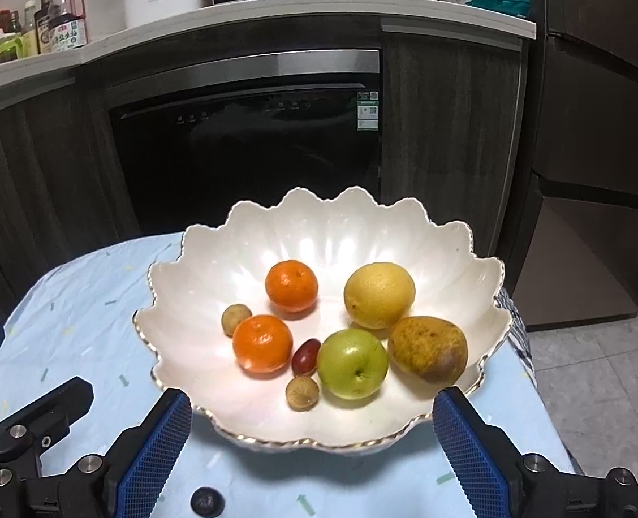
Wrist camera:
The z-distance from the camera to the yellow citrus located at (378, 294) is 25.9 cm.
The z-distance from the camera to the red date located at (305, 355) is 24.8 cm.
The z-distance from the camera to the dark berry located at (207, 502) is 16.7 cm.
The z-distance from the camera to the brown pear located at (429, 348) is 21.3 cm.
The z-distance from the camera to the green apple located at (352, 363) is 21.2 cm.
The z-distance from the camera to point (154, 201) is 77.1 cm.
